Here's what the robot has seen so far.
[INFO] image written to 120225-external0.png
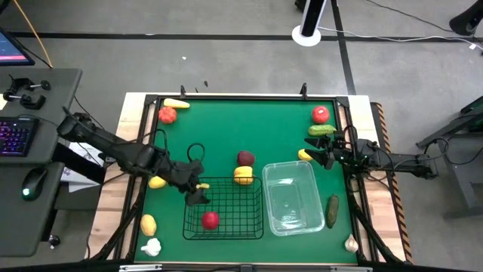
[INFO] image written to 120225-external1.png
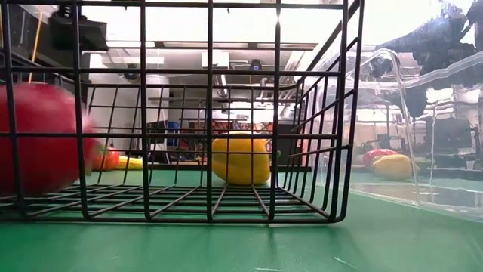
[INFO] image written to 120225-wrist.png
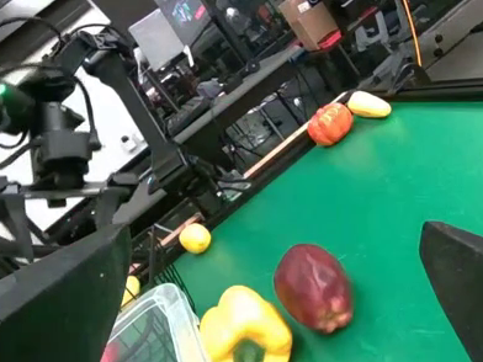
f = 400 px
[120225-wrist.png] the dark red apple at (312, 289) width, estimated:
7.9 centimeters
